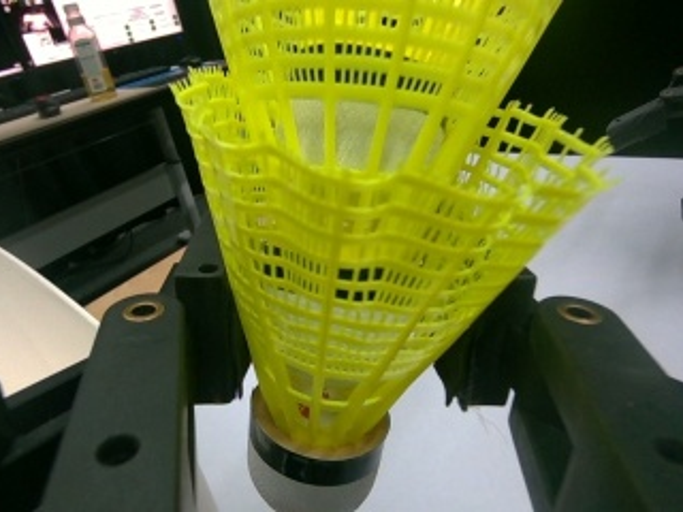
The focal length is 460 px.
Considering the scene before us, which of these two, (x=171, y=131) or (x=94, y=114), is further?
(x=171, y=131)

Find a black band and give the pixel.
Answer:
(319, 470)

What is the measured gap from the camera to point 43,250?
154.2 cm

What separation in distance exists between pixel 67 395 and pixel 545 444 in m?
0.079

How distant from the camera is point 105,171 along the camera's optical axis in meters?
1.752

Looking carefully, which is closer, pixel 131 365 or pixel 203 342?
pixel 131 365

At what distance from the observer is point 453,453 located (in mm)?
257

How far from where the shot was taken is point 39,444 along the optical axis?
2.40 inches

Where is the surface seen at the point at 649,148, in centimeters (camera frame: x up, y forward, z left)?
(12.0, 54.4, -34.1)

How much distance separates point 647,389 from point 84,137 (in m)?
1.890

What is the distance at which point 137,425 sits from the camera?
0.053m

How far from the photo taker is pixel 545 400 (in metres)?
0.080

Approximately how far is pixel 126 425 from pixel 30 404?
0.080 ft

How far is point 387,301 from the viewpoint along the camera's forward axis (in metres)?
0.066

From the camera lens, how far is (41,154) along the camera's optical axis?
5.029 feet

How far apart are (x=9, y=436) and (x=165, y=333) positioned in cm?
2.5

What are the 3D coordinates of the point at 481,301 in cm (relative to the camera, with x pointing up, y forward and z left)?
(-0.7, 7.0, -2.0)

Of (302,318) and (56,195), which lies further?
(56,195)
